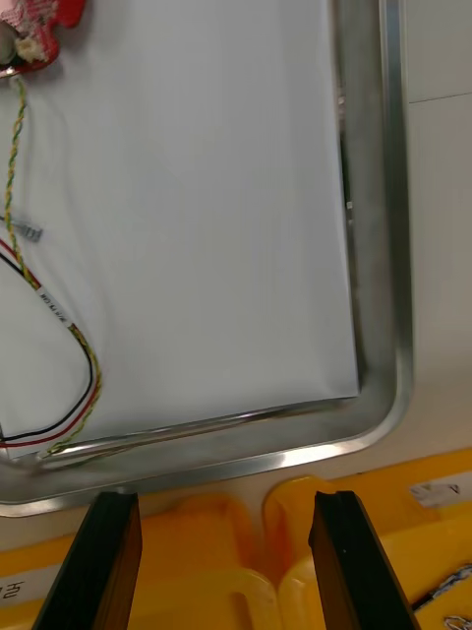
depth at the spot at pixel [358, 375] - 238 mm.
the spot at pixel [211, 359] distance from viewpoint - 227 mm.
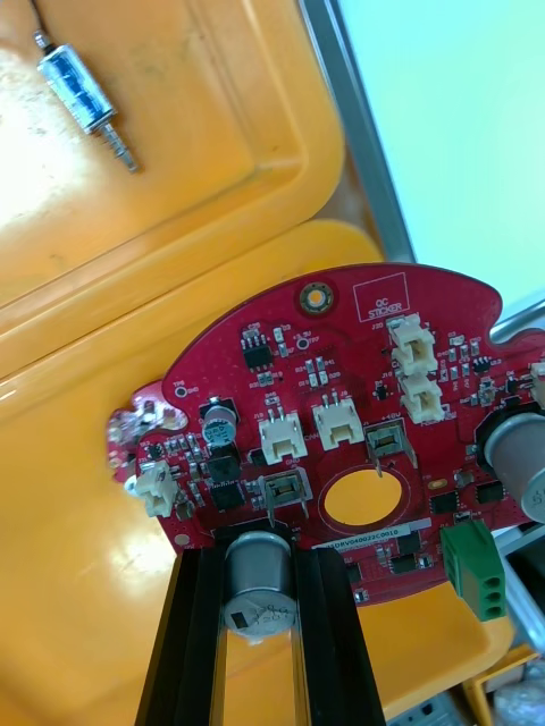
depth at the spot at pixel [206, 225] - 161 mm.
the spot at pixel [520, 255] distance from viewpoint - 259 mm.
